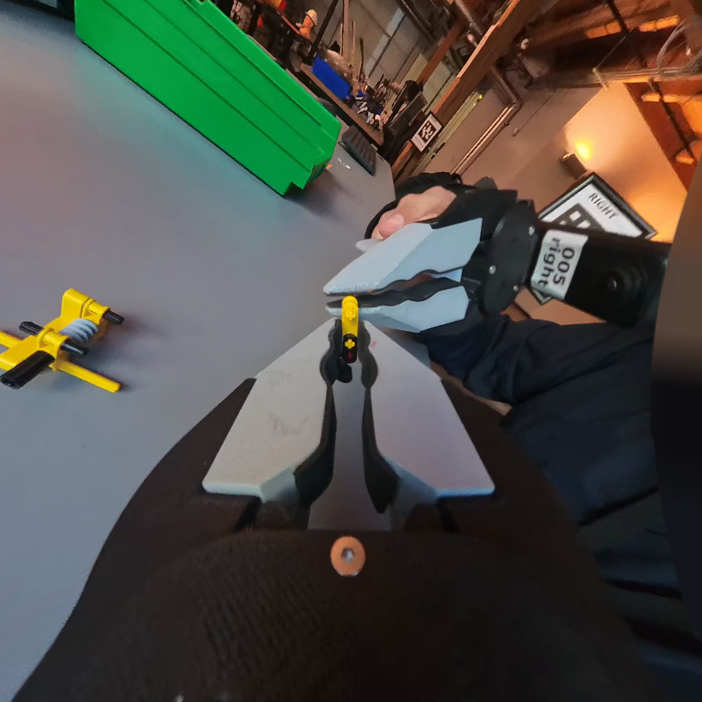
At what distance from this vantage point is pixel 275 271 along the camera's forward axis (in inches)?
11.67

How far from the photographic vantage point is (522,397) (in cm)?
37.1

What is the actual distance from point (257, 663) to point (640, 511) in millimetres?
309

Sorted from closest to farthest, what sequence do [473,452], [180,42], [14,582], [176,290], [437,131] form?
[473,452], [14,582], [176,290], [180,42], [437,131]

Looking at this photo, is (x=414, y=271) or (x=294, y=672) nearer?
(x=294, y=672)

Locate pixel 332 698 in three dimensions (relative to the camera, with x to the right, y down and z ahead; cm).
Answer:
(-0.2, 4.3, 3.7)

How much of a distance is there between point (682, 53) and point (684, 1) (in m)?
0.561

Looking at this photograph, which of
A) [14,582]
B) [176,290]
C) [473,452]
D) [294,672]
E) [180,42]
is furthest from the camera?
[180,42]

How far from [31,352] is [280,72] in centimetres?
56.4

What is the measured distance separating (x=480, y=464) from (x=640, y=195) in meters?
6.058

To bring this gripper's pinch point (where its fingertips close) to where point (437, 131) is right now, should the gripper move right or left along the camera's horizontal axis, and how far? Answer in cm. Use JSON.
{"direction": "right", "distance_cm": 85.5}

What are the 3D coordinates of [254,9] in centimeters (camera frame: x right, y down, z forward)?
(-116.0, -411.4, 354.6)

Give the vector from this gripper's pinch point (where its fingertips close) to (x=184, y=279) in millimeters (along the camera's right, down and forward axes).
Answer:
(-122, -37, 64)

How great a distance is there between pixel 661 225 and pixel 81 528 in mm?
6360

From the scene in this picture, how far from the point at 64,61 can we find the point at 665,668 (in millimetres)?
676

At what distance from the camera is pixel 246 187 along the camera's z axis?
0.367 m

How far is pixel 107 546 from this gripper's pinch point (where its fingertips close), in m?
0.119

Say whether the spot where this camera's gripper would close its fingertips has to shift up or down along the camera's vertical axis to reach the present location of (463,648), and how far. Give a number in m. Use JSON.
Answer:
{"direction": "down", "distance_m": 0.056}

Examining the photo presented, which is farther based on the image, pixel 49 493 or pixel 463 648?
pixel 49 493

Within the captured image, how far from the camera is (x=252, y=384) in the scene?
93 mm

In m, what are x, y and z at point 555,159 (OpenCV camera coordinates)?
(2.912, -2.725, 4.193)

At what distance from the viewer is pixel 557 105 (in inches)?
167.36

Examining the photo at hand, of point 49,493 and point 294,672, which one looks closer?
point 294,672

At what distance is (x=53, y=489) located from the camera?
113 millimetres

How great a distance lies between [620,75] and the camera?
10.802ft

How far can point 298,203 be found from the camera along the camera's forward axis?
43.8cm

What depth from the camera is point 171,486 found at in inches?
2.53
